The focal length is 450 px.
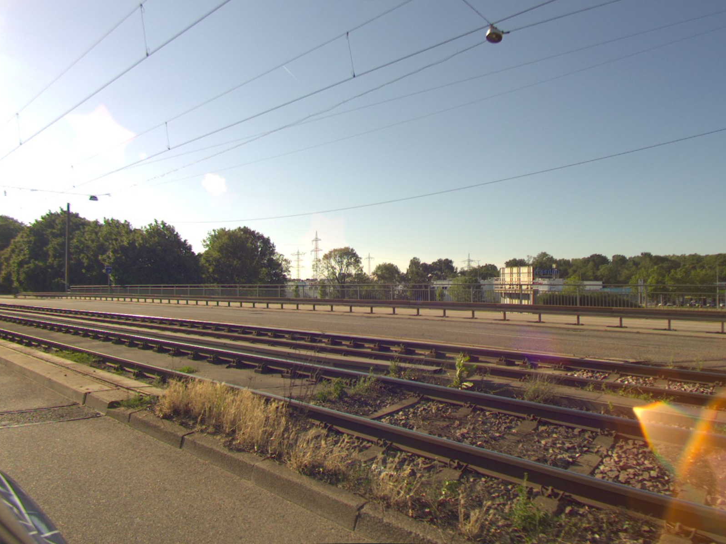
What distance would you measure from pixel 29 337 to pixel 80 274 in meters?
55.6

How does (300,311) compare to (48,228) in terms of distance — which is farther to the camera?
(48,228)

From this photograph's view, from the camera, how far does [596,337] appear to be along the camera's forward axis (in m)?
12.1

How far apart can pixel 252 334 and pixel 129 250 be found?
4751cm

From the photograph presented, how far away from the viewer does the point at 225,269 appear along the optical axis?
7802 cm

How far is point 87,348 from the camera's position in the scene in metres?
10.1

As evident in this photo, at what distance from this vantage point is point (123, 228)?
190 ft

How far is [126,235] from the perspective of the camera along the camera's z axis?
2294 inches

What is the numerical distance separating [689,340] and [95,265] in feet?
210

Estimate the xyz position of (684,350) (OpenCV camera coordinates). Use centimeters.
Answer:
(697, 165, 968)

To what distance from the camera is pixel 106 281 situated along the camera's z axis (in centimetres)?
5803

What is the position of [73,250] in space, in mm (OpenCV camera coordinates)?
(-37961, -2675, 60182)

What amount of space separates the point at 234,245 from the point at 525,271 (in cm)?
5406

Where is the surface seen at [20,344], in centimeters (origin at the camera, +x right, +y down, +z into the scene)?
(-764, 157, 1026)

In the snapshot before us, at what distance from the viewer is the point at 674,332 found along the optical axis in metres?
13.2

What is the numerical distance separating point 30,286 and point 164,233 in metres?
26.4

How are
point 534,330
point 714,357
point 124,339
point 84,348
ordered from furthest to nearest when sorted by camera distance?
point 534,330
point 124,339
point 84,348
point 714,357

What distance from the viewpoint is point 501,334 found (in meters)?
12.9

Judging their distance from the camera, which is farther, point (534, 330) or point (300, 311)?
point (300, 311)

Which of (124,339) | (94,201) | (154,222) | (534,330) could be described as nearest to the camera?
(124,339)

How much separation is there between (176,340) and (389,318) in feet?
35.1

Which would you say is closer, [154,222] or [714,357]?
[714,357]

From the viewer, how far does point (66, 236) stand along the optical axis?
6704cm
